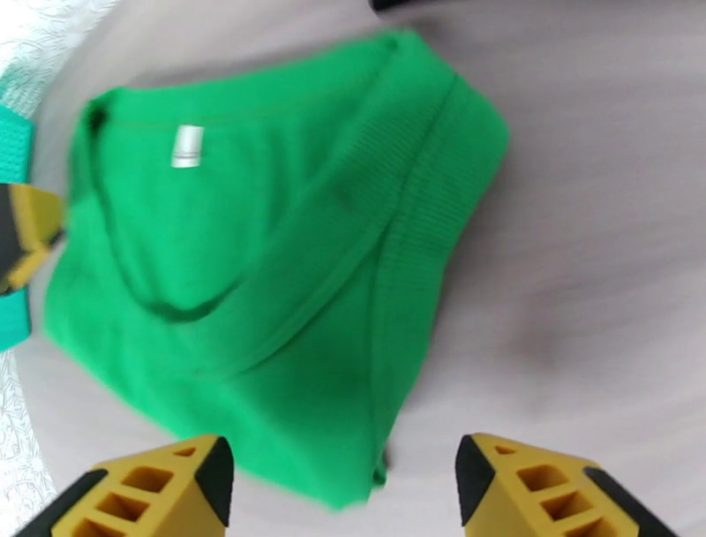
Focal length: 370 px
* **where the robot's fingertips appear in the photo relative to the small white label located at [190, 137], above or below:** below
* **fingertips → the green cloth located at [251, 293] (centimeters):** 6.3
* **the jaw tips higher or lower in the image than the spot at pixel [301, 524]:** higher
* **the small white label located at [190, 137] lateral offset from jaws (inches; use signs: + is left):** 2.8
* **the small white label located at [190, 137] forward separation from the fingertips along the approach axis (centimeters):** 9.7
